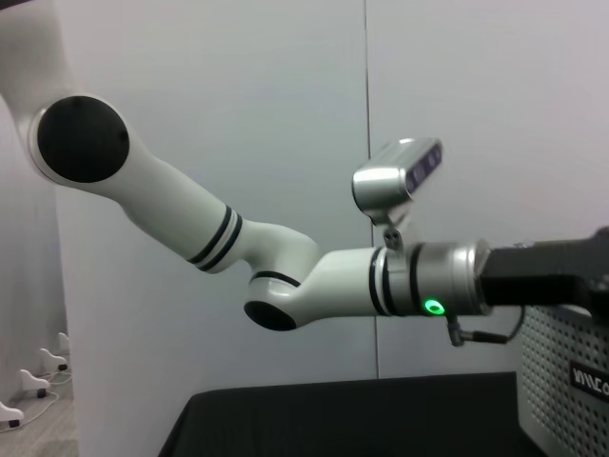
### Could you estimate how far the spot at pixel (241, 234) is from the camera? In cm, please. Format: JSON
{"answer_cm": 51.0}

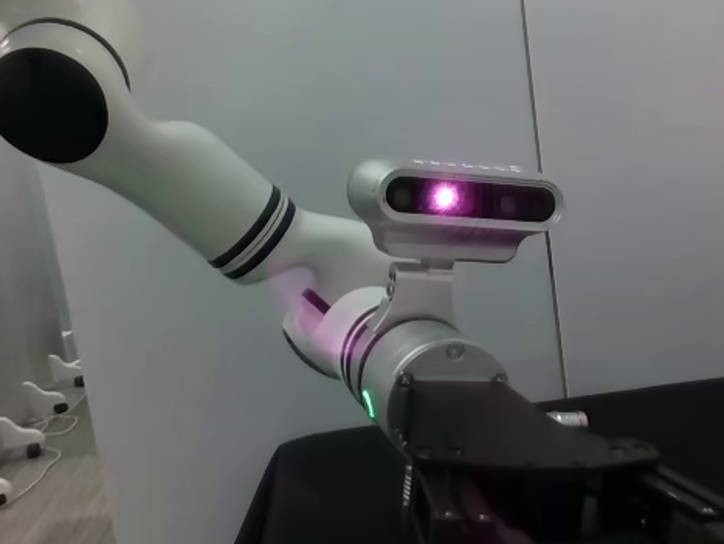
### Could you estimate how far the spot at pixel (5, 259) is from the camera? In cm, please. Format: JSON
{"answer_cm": 323.3}

